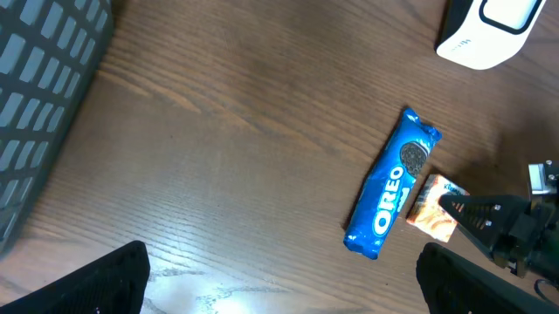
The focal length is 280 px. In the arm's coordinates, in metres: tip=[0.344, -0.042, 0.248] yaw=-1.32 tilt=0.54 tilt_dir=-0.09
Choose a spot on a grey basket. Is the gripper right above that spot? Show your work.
Grey basket: pixel (55, 31)
Going straight down, the gripper lands at: (239, 194)
Offset right in the picture: about -0.150 m
Offset up in the picture: about 0.135 m
Picture right, in the arm's axes = (cos(yaw), sin(yaw)) = (cos(-1.32), sin(-1.32)) = (0.248, -0.969)
Picture up, in the arm's axes = (-sin(yaw), cos(yaw)) = (0.969, 0.248)
Move = offset right * picture right + offset up * picture up = -0.150 * (0.248, -0.969) + 0.135 * (0.969, 0.248) = (0.094, 0.179) m
New position = tip + move = (0.344, -0.042) + (0.094, 0.179) = (0.438, 0.137) m
Distance to move = sqrt(0.094^2 + 0.179^2) = 0.202 m
Lined up (within 0.02 m)? 0.202 >= 0.02, so no
